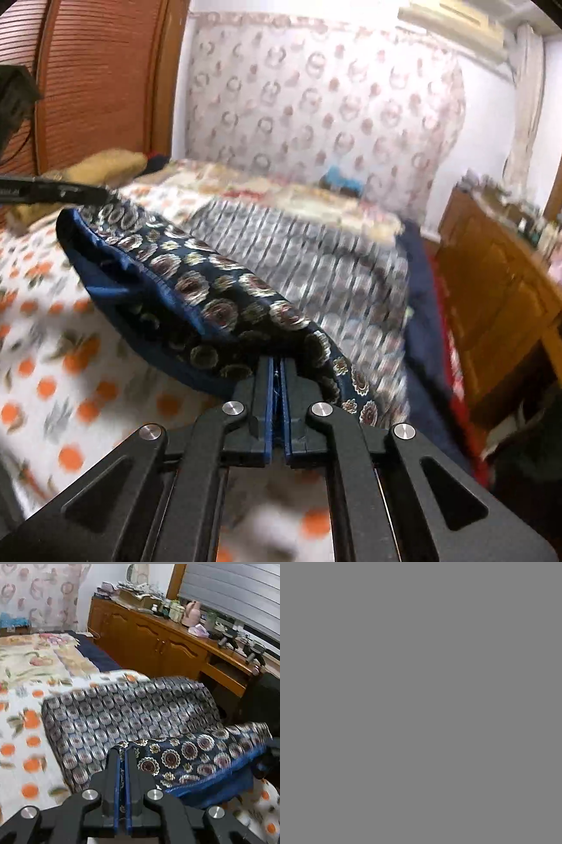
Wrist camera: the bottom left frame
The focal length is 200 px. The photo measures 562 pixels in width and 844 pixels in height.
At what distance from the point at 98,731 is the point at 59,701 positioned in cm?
7.3

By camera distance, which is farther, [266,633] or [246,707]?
[266,633]

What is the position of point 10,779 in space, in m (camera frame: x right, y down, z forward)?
(-0.150, 0.089, 0.181)

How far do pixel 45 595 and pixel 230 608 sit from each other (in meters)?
1.755

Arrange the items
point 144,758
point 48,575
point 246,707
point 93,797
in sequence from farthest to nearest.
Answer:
1. point 48,575
2. point 246,707
3. point 144,758
4. point 93,797

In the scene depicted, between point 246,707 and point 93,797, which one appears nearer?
point 93,797

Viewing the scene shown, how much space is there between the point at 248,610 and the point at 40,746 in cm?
173.0

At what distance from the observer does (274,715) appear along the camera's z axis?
0.615 m

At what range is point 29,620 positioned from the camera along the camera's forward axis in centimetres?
159.7

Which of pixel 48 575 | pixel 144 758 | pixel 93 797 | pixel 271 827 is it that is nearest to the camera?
pixel 93 797

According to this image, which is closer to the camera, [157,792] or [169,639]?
[157,792]

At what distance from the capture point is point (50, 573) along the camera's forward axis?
4.882ft

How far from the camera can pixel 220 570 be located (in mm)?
1375

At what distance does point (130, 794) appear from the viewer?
8.1 centimetres

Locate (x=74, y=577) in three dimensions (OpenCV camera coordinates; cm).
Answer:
(-65.3, -132.7, 166.5)

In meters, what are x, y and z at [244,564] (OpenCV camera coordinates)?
(0.925, -1.170, 1.184)

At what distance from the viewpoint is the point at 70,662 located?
1.028m

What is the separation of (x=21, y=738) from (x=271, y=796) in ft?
1.389

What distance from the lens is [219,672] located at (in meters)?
1.192

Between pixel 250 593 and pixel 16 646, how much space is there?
1794mm

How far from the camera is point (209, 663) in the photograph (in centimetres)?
124.3

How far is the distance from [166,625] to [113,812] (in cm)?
151.3

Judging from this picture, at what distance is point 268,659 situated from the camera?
122.0 centimetres
